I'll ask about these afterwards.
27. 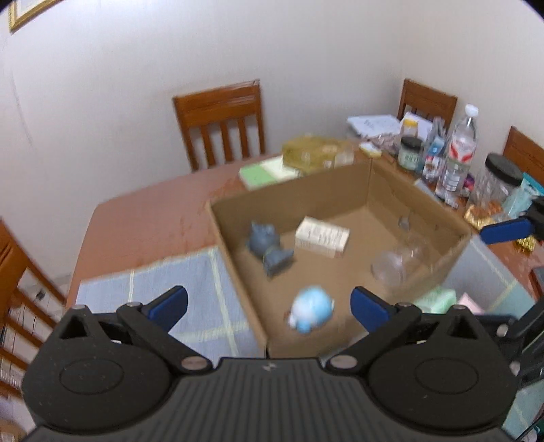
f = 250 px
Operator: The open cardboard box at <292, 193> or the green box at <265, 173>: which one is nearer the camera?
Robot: The open cardboard box.
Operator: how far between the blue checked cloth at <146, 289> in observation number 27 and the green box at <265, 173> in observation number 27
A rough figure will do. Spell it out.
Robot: Thirty-five centimetres.
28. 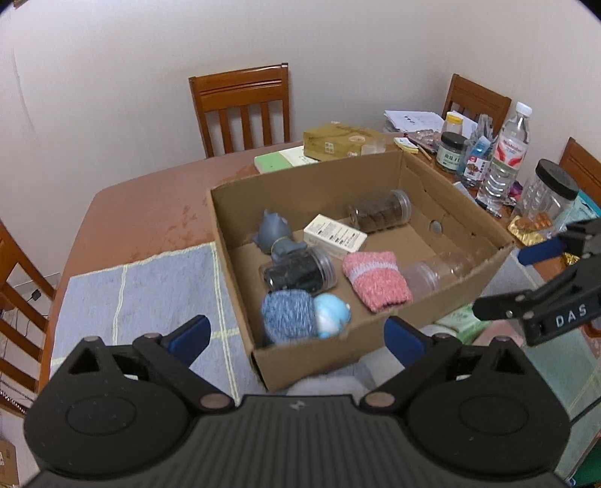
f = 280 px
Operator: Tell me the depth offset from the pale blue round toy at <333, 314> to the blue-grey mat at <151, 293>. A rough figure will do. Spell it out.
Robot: Seven centimetres.
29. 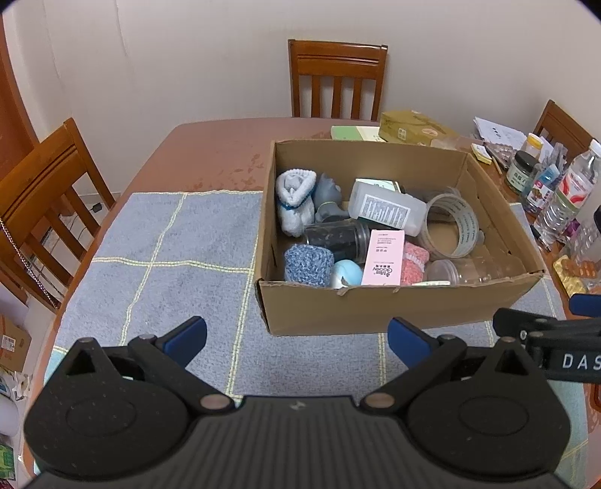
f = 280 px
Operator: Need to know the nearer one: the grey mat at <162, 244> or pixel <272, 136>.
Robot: The grey mat at <162, 244>.
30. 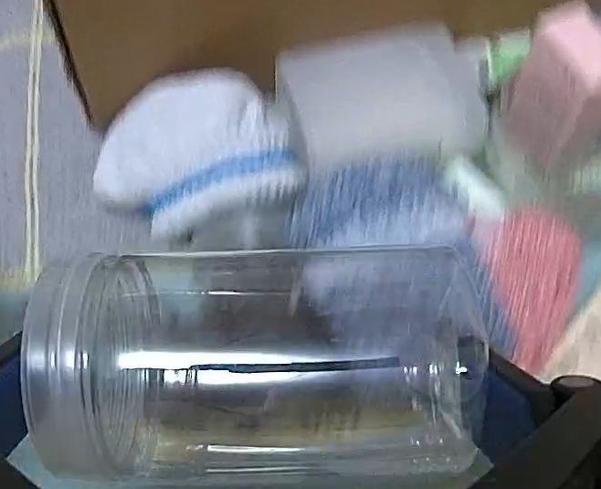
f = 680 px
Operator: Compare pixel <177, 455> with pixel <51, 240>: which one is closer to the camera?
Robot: Pixel <177, 455>.
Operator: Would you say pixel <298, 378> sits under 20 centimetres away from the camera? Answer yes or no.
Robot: Yes.
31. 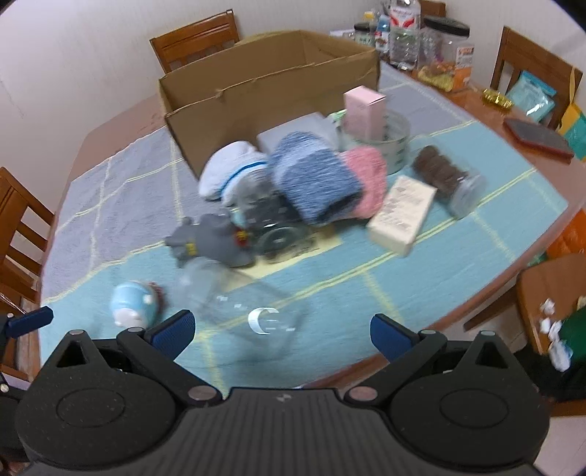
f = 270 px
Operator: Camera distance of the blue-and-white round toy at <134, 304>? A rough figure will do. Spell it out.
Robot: Twenty-one centimetres.
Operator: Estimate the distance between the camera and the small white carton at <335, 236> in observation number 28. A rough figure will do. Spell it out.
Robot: Thirty-seven centimetres.
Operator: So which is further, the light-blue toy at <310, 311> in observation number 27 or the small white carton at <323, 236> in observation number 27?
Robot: The small white carton.
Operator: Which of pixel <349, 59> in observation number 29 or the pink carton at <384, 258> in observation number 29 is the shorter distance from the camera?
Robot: The pink carton at <384, 258> in observation number 29.
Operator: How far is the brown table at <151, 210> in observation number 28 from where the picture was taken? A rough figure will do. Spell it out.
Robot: Forty-seven centimetres.
